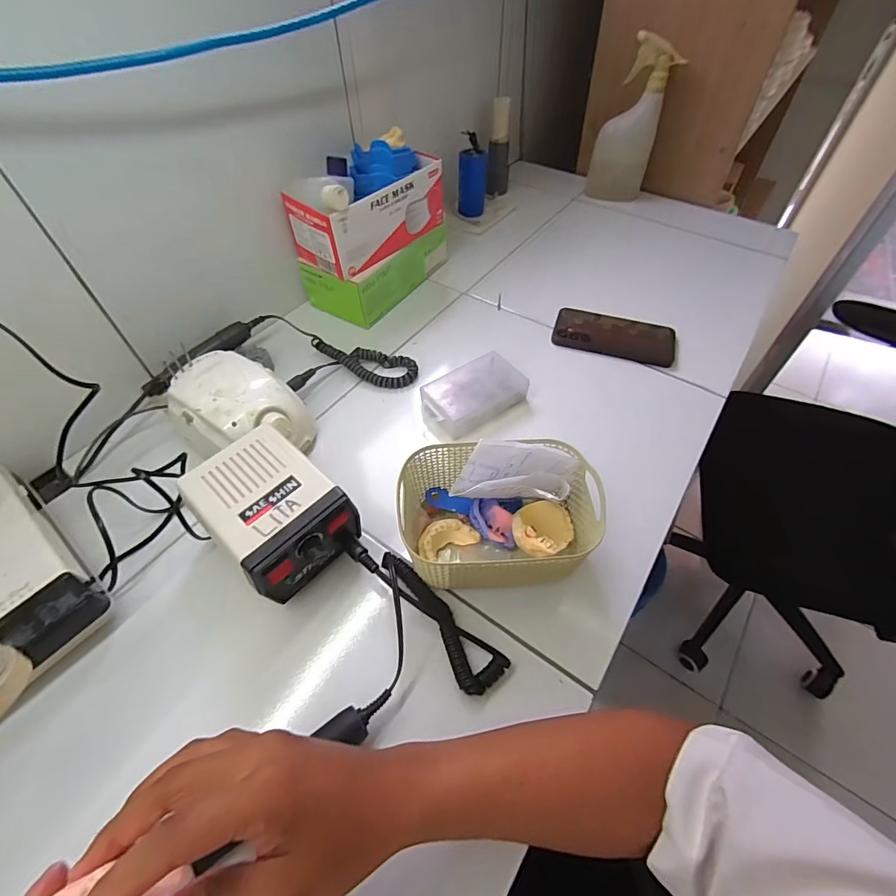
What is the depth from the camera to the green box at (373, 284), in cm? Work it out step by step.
Opposite edges: (305, 293), (447, 255)
True span parallel to the image plane ≈ 22.5 cm
Span in the image = √((447 − 305)² + (293 − 255)²) = 147 px
Focal length ≈ 440 px
Distance from the camera = focal length × true span ÷ span in the image = 440 × 22.5 ÷ 147 = 67.3 cm
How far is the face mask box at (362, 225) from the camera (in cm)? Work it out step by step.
Opposite edges: (292, 236), (443, 204)
True span parallel to the image plane ≈ 21.4 cm
Span in the image = √((443 − 292)² + (236 − 204)²) = 154 px
Distance from the camera = focal length × true span ÷ span in the image = 440 × 21.4 ÷ 154 = 61.1 cm
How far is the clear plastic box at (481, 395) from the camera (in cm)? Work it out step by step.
Opposite edges: (425, 421), (520, 372)
True span parallel to the image plane ≈ 13.1 cm
Span in the image = √((520 − 425)² + (421 − 372)²) = 107 px
Distance from the camera = focal length × true span ÷ span in the image = 440 × 13.1 ÷ 107 = 53.9 cm
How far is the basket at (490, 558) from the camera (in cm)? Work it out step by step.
Opposite edges: (396, 514), (606, 514)
True span parallel to the image plane ≈ 18.9 cm
Span in the image = 606 − 396 = 210 px
Distance from the camera = focal length × true span ÷ span in the image = 440 × 18.9 ÷ 210 = 39.6 cm
